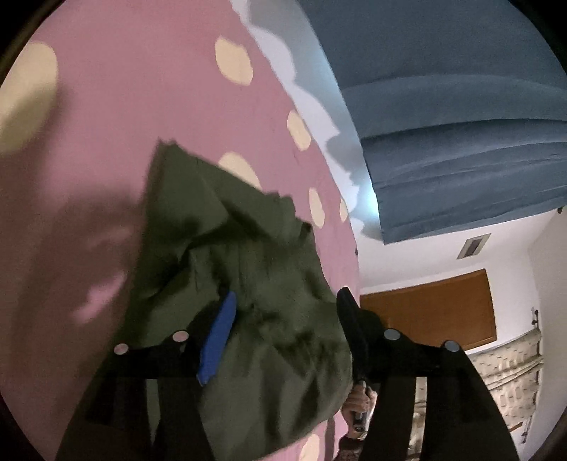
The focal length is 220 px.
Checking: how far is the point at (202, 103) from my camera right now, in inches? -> About 8 inches
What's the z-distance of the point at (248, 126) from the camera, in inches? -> About 11 inches
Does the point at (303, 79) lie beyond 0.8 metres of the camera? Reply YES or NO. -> NO
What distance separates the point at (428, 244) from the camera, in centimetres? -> About 144 centimetres
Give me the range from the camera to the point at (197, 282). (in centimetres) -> About 16 centimetres
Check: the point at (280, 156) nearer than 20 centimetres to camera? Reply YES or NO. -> NO
